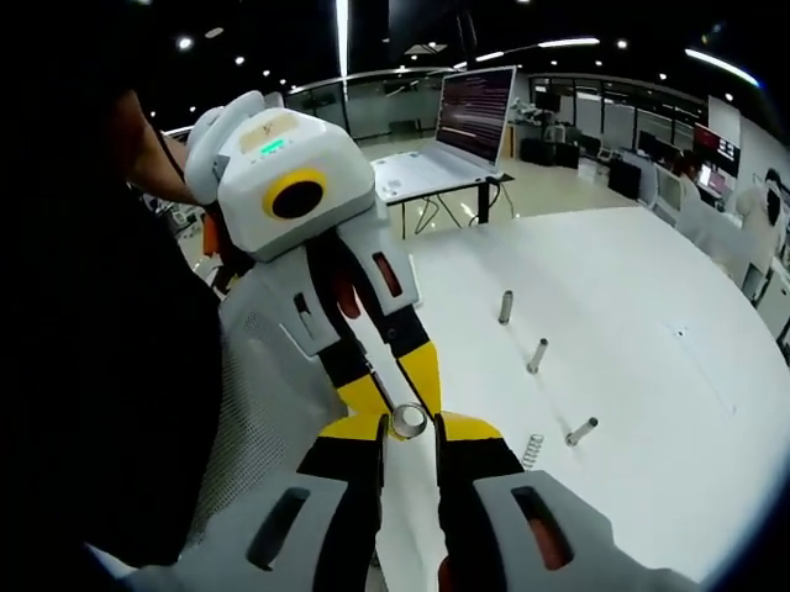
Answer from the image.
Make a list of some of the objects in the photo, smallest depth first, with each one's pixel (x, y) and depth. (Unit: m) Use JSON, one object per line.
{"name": "metal spring", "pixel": [530, 458], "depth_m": 0.224}
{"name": "office chair", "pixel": [274, 406], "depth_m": 0.255}
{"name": "computer monitor", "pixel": [472, 119], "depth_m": 0.489}
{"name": "laptop", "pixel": [465, 146], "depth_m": 0.541}
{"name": "office chair", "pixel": [605, 153], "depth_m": 3.240}
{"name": "computer monitor", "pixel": [549, 101], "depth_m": 3.364}

